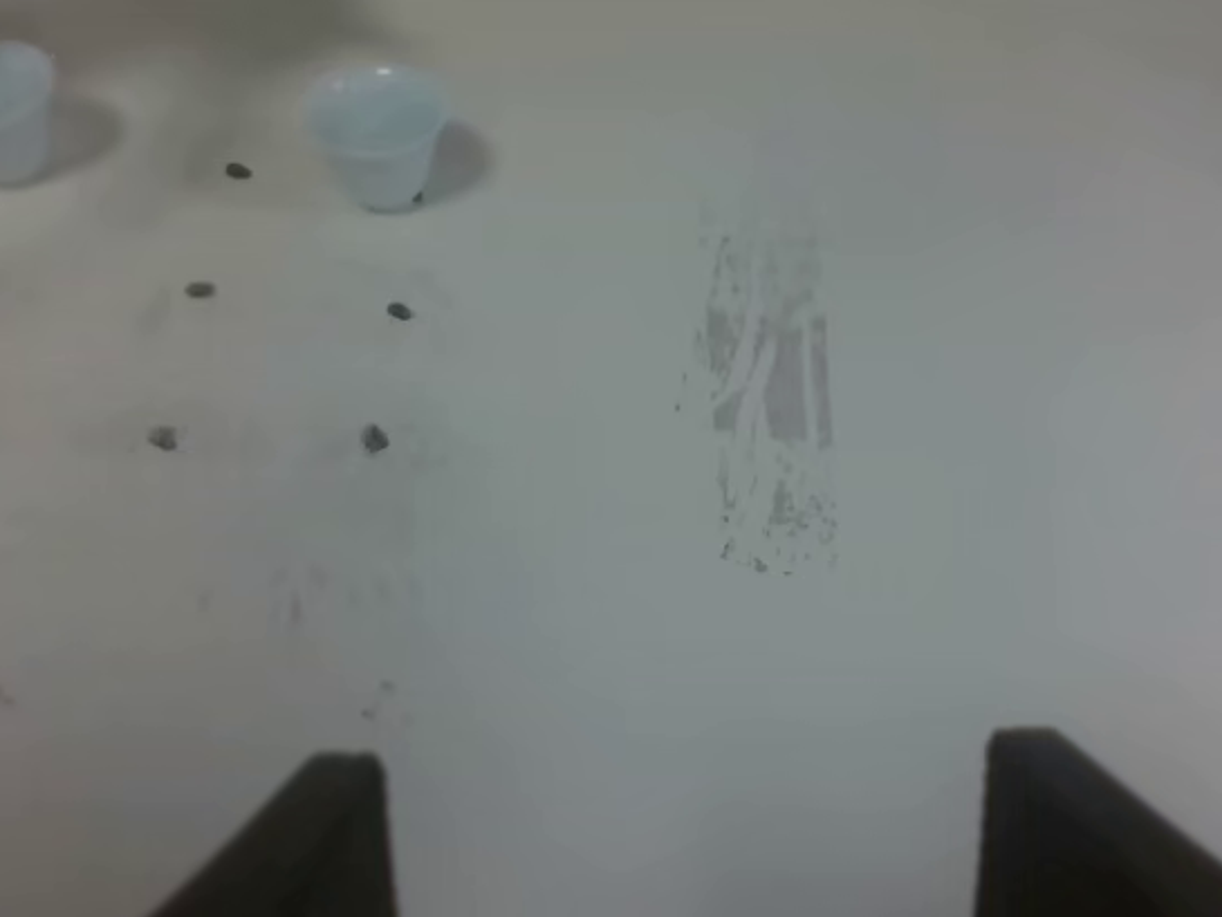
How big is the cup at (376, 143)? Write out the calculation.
Real span ≈ 5.8 cm
Opposite edges: (376, 66), (376, 209)
Span in the image = 209 − 66 = 143 px
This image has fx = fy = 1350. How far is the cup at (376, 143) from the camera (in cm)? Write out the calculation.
Distance = focal length × real span / span in the image = 1350 × 5.8 / 143 = 54.8 cm
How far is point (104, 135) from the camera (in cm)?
58.1
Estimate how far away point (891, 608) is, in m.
0.44
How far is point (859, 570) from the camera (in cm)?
44.5
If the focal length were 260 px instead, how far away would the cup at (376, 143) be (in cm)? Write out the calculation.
Distance = focal length × real span / span in the image = 260 × 5.8 / 143 = 10.5 cm
